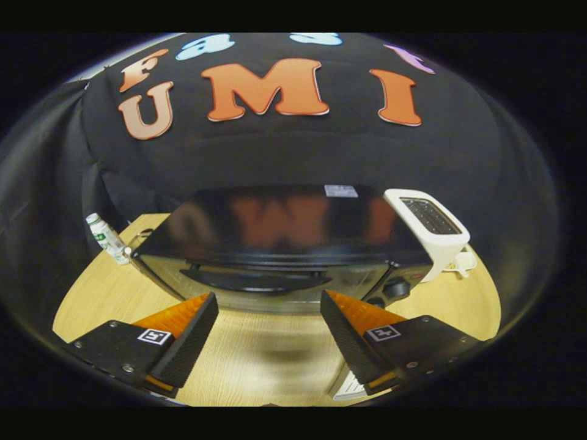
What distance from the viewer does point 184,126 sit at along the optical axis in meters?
0.576

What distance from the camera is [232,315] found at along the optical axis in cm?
31.7

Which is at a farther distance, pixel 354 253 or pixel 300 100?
pixel 300 100

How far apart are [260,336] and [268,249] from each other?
196 mm

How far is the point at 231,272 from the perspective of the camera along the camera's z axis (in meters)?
0.214

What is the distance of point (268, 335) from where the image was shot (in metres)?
0.285

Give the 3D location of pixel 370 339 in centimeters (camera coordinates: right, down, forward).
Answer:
(3.9, 6.4, 7.4)

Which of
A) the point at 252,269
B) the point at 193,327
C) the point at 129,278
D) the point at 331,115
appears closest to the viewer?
the point at 193,327

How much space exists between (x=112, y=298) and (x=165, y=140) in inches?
26.28

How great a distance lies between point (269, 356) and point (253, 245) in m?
0.218

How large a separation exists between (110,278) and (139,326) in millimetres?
580

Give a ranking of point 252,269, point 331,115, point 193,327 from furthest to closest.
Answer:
1. point 331,115
2. point 252,269
3. point 193,327

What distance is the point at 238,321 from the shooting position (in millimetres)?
307

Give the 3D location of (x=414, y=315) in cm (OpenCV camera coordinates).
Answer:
(24.3, 20.4, 29.5)

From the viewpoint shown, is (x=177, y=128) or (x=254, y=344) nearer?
(x=254, y=344)

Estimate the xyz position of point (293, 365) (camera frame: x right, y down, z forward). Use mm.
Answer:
(10, 260, 234)

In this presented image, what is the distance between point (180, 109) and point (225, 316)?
2.476 feet

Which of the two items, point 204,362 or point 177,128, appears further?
point 177,128

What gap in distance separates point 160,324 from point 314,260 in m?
0.167

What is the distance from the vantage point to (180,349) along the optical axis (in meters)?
0.064

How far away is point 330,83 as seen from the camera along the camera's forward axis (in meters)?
0.464

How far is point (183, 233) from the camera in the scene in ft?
0.855

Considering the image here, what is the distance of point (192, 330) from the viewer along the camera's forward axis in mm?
84
